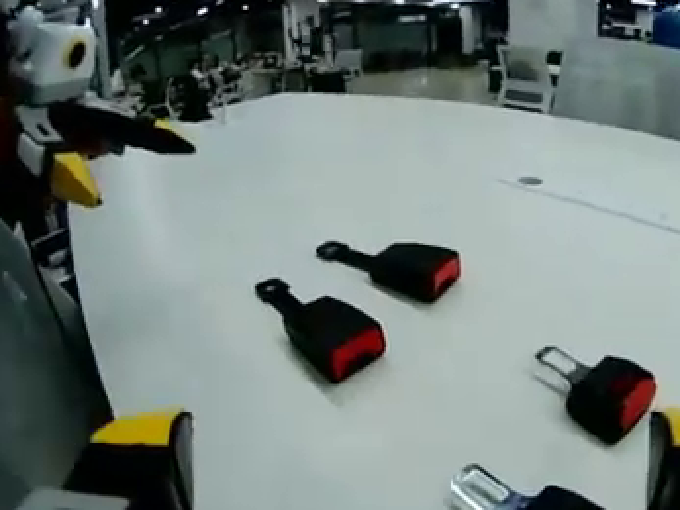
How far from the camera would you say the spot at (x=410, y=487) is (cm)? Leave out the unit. 20
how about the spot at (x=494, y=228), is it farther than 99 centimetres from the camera No.
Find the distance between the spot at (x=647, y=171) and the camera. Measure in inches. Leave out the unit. 23
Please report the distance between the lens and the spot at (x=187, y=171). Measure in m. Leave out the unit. 0.82
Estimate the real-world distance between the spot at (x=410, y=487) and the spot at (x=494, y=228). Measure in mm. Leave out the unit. 329
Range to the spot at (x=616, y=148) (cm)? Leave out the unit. 72
